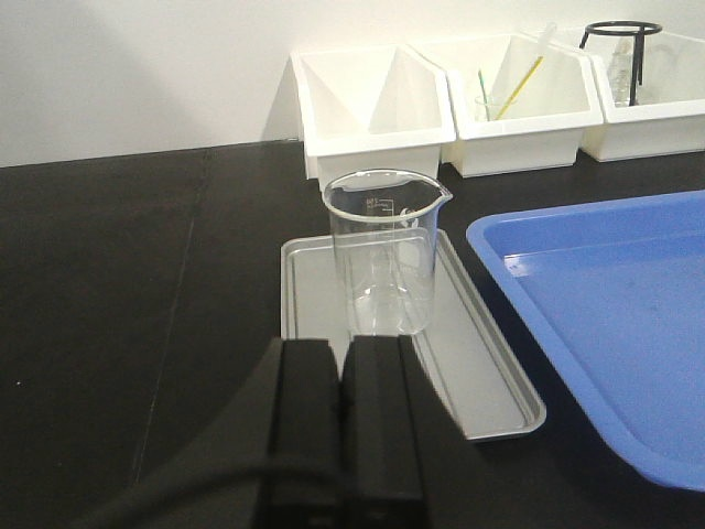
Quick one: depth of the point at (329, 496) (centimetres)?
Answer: Roughly 7.4cm from the viewpoint.
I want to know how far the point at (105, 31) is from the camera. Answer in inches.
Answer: Looks like 26.7in.
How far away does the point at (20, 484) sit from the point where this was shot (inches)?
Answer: Roughly 11.5in.
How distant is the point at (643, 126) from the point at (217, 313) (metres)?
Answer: Looks like 0.491m.
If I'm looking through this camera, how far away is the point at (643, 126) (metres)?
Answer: About 0.590m.
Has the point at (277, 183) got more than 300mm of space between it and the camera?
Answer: yes
